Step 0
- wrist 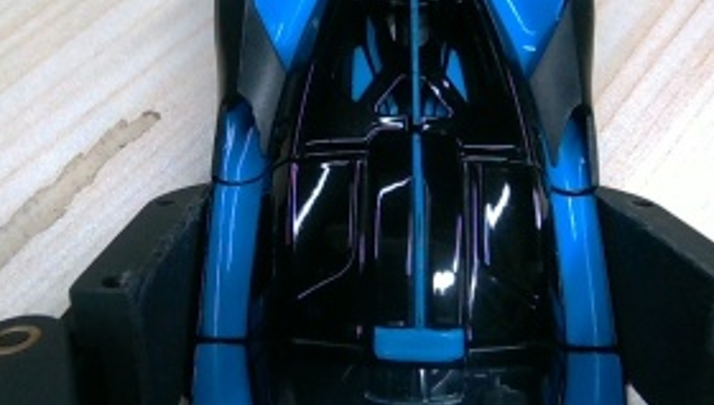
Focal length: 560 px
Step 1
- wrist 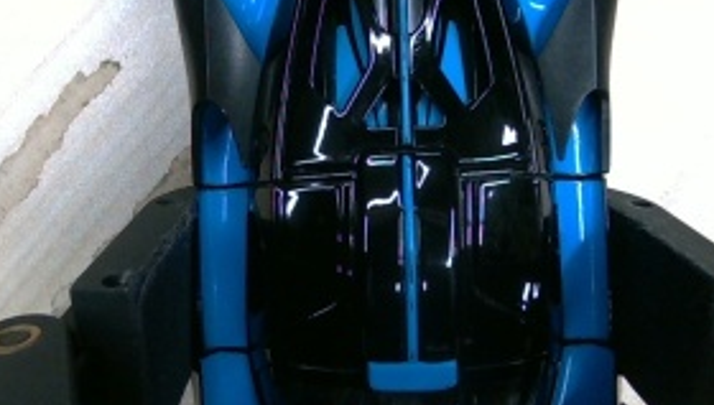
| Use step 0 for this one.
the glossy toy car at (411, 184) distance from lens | 6.9 cm |
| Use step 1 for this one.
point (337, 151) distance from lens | 6.5 cm |
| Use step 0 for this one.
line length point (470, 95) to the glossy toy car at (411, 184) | 1.6 cm |
